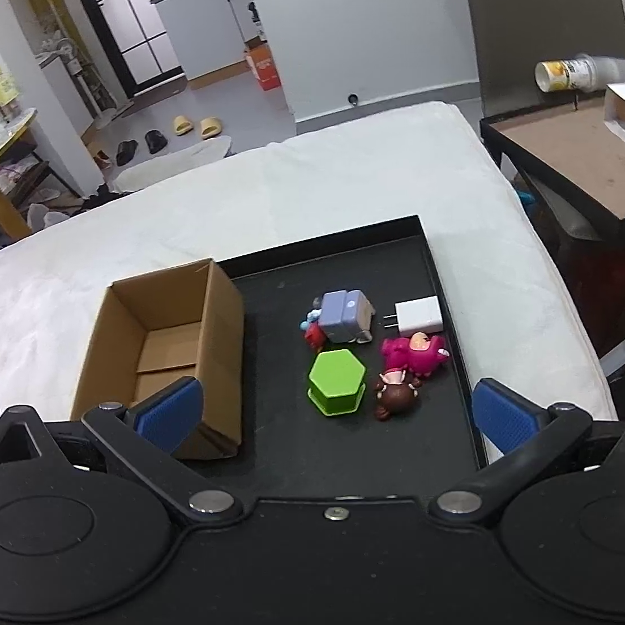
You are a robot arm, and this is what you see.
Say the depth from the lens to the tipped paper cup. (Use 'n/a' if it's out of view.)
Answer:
Around 67.3 centimetres
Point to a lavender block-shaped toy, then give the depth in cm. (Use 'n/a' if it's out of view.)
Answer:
(342, 316), 43.0 centimetres
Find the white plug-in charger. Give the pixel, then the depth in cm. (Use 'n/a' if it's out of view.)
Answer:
(419, 316), 43.5 centimetres
